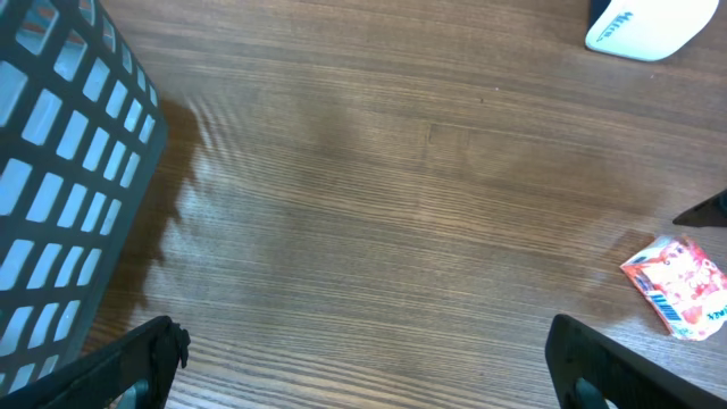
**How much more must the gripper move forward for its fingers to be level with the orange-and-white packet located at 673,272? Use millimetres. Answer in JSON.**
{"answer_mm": 169}

